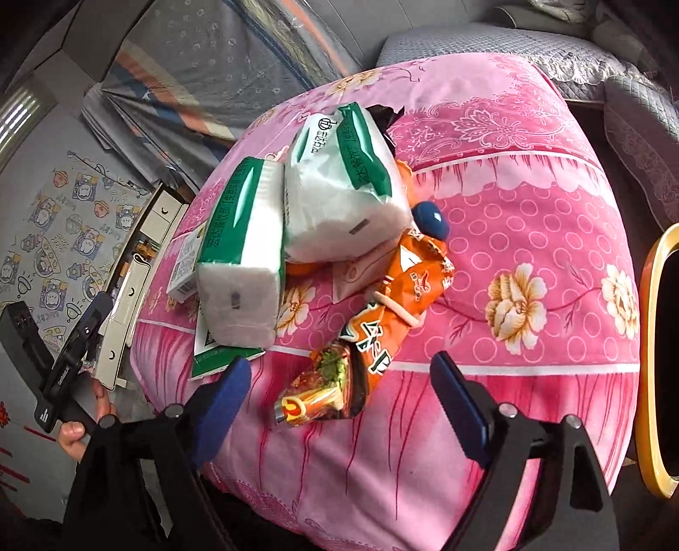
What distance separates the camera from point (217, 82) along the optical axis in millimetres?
1088

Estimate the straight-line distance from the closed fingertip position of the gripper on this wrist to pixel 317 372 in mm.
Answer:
18

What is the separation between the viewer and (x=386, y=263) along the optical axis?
7.00 inches

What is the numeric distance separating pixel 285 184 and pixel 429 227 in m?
0.113

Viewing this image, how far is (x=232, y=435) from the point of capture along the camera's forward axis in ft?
0.615

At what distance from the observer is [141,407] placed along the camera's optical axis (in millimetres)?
1447

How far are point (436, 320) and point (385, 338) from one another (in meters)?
0.039

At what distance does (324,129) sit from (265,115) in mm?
513

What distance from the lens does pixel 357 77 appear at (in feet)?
1.381

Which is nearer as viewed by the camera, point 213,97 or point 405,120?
point 405,120

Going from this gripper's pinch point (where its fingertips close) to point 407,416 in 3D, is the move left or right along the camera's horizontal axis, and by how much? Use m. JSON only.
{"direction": "right", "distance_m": 0.038}

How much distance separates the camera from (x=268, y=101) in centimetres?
122.8

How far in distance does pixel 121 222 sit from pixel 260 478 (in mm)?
2616

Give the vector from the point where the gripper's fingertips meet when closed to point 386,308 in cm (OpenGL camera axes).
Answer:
(2.5, 2.5, -1.5)

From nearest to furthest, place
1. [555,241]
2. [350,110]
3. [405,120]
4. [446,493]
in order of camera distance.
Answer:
[446,493], [555,241], [350,110], [405,120]

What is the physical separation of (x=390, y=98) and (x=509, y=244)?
314mm

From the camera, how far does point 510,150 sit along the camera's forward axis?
0.175 m

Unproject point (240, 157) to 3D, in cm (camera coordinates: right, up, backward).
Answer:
(-21.4, 28.5, -48.5)

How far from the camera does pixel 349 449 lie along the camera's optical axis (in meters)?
0.142

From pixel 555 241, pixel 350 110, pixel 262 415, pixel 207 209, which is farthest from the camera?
pixel 207 209

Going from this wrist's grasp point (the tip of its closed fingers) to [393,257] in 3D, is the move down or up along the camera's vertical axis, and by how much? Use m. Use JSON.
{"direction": "up", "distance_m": 0.055}

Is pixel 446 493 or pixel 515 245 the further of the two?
pixel 515 245

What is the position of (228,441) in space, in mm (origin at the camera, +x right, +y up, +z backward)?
(-97, -135, -186)

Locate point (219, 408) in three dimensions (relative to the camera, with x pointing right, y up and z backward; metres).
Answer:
(-0.043, -0.043, -0.079)

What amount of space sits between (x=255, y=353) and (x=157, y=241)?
247.3 centimetres

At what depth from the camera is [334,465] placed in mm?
140

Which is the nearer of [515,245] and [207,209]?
[515,245]
